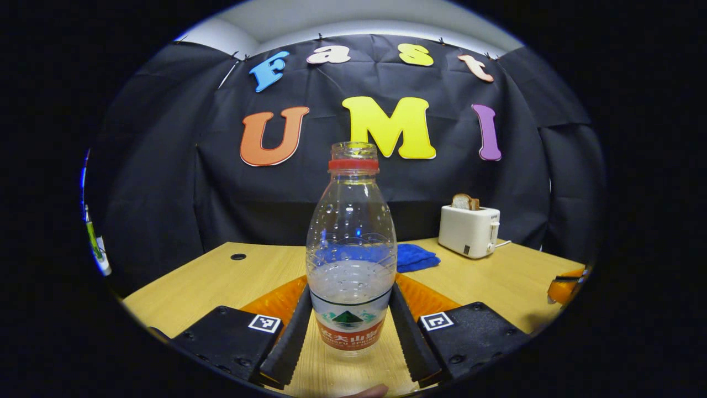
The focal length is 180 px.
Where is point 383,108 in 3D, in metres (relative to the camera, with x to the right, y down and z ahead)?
(0.115, -0.398, 0.565)

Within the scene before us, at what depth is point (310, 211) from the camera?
0.595m

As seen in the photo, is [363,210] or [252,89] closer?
[363,210]

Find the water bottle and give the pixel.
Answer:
[351, 249]

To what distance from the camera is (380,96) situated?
22.08 inches

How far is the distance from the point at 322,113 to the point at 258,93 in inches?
14.18

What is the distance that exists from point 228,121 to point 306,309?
0.831m

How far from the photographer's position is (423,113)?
0.568 metres

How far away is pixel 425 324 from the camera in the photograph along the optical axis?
5.9cm

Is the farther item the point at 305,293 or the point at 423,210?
the point at 423,210

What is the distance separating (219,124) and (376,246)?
85.0cm

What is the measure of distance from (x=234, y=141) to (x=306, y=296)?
0.725m

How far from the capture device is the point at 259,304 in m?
0.082

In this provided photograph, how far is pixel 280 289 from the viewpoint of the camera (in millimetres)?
105

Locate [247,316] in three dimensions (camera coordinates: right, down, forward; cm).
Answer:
(-5.5, 6.8, 6.1)

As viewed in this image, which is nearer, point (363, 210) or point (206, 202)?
point (363, 210)

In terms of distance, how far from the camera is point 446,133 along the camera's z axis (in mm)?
582

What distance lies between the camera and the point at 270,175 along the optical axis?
574 mm
